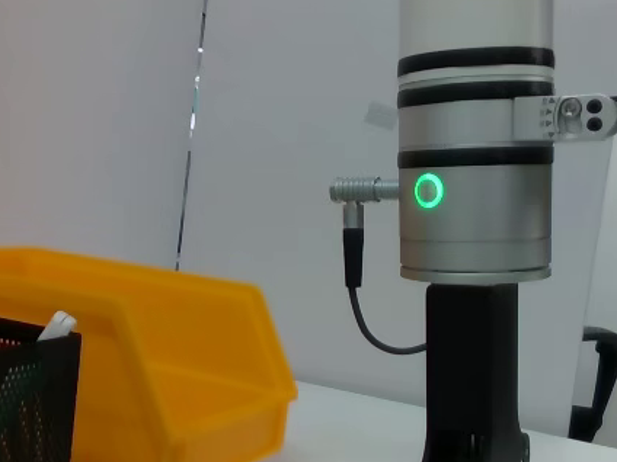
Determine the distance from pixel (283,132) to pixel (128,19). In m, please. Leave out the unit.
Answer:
0.177
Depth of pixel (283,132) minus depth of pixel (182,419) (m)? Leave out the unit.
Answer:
0.330
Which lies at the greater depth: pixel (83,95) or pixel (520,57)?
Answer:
pixel (83,95)
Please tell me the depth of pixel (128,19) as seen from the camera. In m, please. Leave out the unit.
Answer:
0.791
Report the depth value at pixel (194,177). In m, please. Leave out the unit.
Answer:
0.896
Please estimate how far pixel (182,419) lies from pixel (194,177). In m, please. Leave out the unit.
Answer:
0.401
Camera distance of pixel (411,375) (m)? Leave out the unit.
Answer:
0.828
